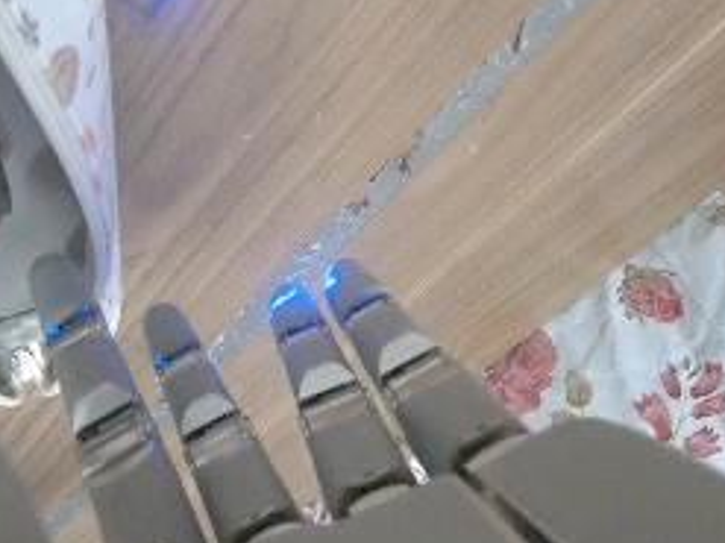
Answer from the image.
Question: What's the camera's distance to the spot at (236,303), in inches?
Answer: Close to 12.0 inches.

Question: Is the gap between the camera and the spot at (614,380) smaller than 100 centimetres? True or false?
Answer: True

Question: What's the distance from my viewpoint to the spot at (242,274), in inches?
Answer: About 11.4 inches.

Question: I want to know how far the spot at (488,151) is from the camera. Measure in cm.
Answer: 31.8 centimetres from the camera.

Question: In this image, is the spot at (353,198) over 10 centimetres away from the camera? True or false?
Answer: True

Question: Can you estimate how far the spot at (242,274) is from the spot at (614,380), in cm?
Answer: The distance is about 29.3 centimetres.

